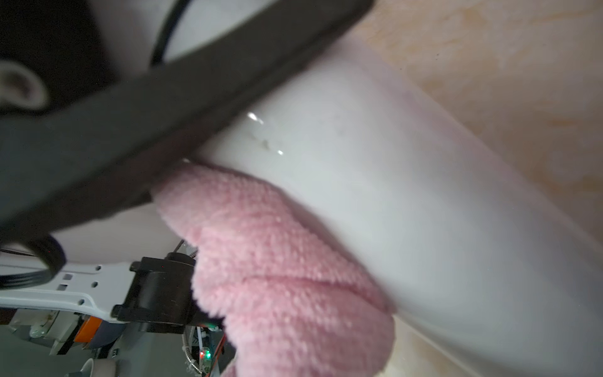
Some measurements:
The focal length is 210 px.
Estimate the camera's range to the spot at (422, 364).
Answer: The camera is 0.18 metres from the spot at (422, 364).
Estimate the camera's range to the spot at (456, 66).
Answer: The camera is 0.28 metres from the spot at (456, 66).
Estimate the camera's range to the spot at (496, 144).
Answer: The camera is 0.21 metres from the spot at (496, 144).
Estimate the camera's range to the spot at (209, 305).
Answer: The camera is 0.05 metres from the spot at (209, 305).
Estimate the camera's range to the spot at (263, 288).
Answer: The camera is 0.05 metres from the spot at (263, 288).
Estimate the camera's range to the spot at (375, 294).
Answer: The camera is 0.05 metres from the spot at (375, 294).
